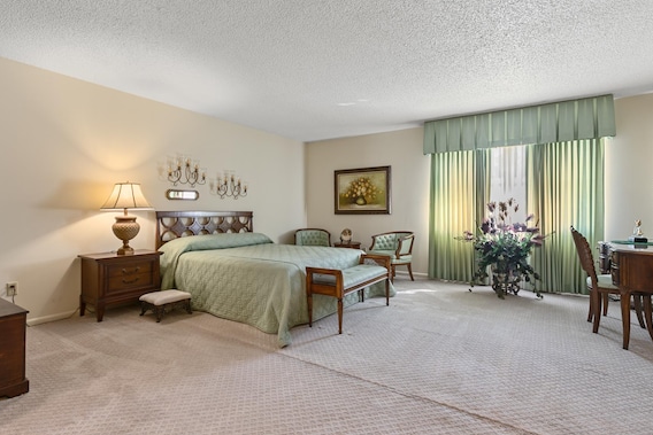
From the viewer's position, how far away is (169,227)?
452 centimetres

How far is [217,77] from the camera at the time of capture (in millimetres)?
3593

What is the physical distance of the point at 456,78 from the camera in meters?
3.64

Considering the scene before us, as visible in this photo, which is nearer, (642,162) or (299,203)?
(642,162)

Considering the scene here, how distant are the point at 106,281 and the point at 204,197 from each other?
188 centimetres

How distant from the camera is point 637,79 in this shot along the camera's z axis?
12.0 feet

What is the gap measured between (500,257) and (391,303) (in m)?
1.62

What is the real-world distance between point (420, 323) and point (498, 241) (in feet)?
6.02

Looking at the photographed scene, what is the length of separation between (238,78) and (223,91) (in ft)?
1.53

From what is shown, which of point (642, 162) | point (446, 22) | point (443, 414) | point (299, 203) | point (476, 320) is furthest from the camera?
point (299, 203)

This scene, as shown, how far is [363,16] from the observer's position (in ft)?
8.14

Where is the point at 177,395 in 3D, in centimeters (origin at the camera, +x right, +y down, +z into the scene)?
(-92, 110, 205)

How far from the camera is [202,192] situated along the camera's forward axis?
16.3 feet

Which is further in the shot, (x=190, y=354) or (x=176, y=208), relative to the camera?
(x=176, y=208)

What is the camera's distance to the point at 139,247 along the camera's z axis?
14.0 ft

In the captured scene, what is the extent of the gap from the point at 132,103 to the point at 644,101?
20.9 feet

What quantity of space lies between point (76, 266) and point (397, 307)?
11.9 feet

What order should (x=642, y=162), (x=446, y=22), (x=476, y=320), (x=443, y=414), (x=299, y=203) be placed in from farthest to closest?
(x=299, y=203)
(x=642, y=162)
(x=476, y=320)
(x=446, y=22)
(x=443, y=414)

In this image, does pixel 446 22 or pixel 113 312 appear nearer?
pixel 446 22

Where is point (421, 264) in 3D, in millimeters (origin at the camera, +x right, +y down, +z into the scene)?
(1632, 810, 5707)

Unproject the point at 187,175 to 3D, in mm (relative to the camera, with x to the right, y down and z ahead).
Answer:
(-1983, -610, 4785)

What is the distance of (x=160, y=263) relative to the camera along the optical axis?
13.5 ft

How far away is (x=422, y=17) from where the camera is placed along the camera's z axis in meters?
2.49
